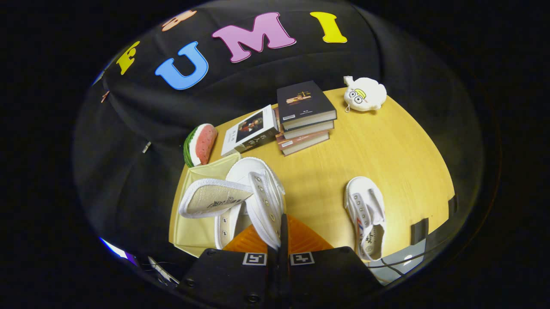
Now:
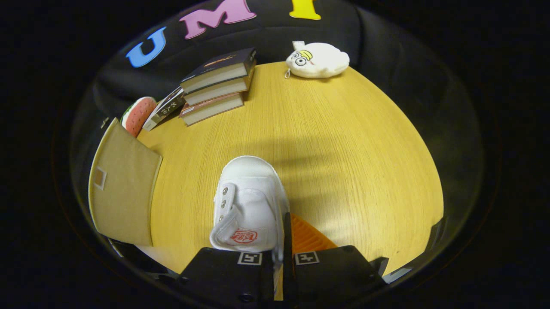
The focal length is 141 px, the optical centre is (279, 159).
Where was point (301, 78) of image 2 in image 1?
[358, 111]
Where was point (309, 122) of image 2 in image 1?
[377, 150]
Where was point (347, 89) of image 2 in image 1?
[389, 118]
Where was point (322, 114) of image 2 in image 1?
[382, 143]
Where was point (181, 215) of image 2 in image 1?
[312, 221]
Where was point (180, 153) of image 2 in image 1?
[291, 178]
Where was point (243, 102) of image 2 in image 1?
[329, 136]
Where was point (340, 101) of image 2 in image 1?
[388, 131]
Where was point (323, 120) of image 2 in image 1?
[384, 148]
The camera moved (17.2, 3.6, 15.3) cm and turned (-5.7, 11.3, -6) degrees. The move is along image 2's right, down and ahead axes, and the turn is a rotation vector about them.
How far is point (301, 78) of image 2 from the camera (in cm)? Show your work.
In image 1: (358, 111)
Lens distortion: too large to triangulate
Estimated depth: about 34.9 cm
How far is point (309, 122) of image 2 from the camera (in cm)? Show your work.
In image 1: (377, 150)
Lens distortion: too large to triangulate
Estimated depth: about 24.7 cm
